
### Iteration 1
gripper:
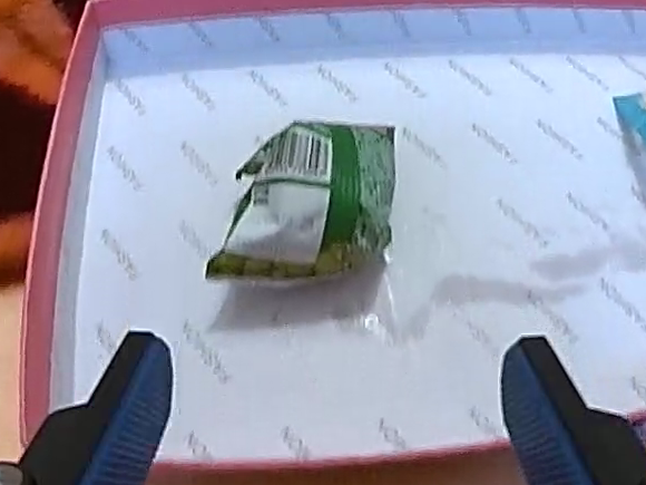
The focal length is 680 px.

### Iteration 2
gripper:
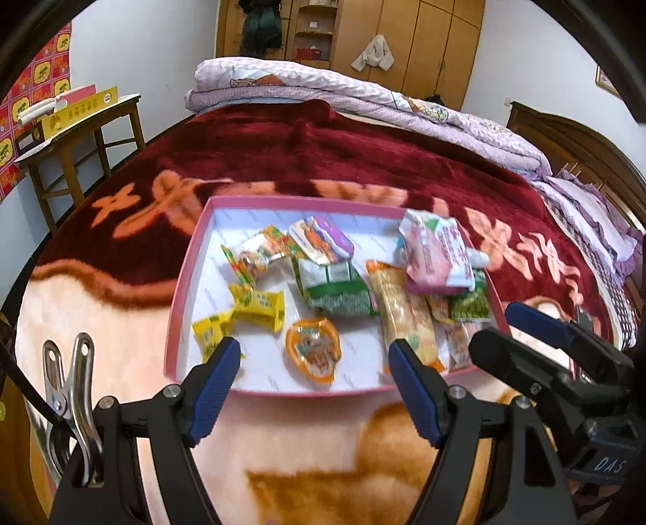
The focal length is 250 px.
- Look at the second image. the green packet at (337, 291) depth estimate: 17 centimeters.
